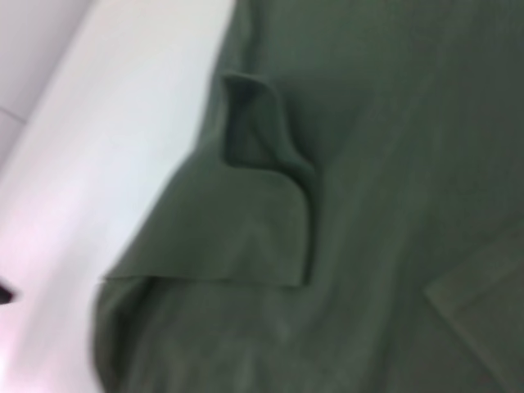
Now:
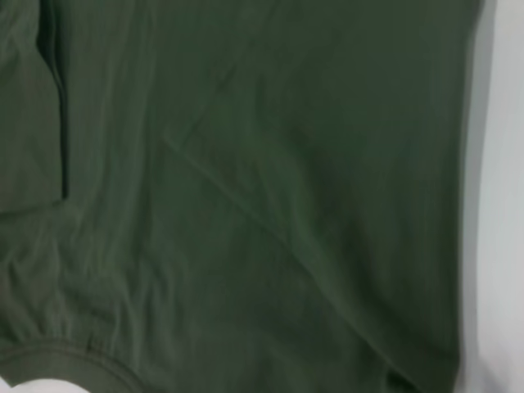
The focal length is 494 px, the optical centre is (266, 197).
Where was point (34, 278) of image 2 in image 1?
[211, 372]
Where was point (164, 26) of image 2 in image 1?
[458, 156]
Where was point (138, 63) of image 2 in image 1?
[409, 184]
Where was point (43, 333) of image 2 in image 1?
out of view
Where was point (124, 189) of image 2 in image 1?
[355, 322]
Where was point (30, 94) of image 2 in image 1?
[259, 168]
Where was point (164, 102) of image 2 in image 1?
[438, 243]
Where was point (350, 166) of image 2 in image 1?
out of view
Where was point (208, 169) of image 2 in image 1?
[489, 353]
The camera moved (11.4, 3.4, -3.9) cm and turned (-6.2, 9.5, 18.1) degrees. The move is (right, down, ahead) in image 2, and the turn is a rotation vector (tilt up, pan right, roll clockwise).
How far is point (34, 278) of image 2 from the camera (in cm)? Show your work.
Match in image 1: (211, 372)
Lens distortion: small
Without the rotation = (211, 372) rotated by (6.2, -9.5, -18.1) degrees = (180, 339)
Shift in x = 180 - 34 = 146 px
Pixels from centre = 180 - 266 = -86 px
Depth = (focal length × move right - pixels from centre × move ahead) / shift = (494 × 11.4 - (-86) × (-3.9)) / 146 = (5631.6 - 335.4) / 146 = 5296.2 / 146 = 36.3 cm
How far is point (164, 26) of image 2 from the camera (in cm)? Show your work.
Match in image 1: (458, 156)
Lens distortion: small
Without the rotation = (458, 156) rotated by (6.2, -9.5, -18.1) degrees = (343, 61)
Shift in x = 343 - 164 = 179 px
Pixels from centre = 343 - 266 = 77 px
Depth = (focal length × move right - pixels from centre × move ahead) / shift = (494 × 11.4 - 77 × (-3.9)) / 179 = (5631.6 - (-300.3)) / 179 = 5931.9 / 179 = 33.1 cm
